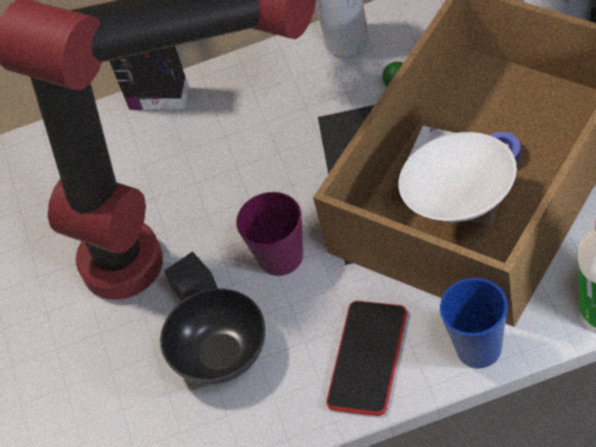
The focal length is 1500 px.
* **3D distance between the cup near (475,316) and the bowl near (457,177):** 0.18 m.
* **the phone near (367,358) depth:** 1.79 m.
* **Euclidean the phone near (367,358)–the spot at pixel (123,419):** 0.30 m.
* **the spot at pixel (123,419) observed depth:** 1.81 m.
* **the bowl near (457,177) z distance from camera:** 1.83 m.
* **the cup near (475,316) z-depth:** 1.77 m.
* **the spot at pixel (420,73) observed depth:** 1.93 m.
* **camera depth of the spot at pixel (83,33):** 1.62 m.
